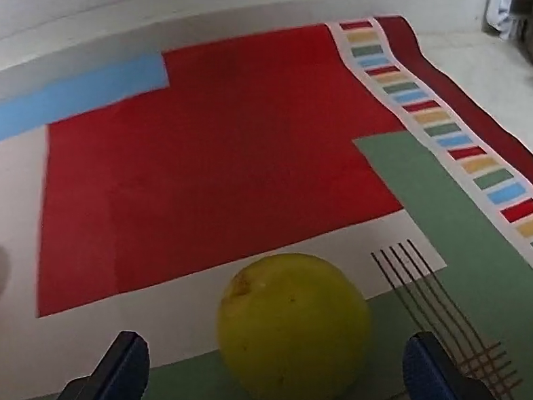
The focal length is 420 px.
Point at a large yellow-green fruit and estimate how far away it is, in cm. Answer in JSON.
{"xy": [294, 332], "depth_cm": 10.8}
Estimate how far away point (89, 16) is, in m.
0.261
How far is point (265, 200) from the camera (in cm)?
20.2
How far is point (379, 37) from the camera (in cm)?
30.1
